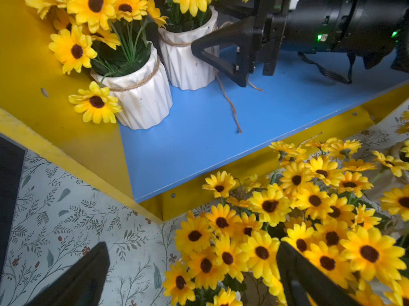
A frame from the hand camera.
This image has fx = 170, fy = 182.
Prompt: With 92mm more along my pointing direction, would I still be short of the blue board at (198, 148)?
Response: yes

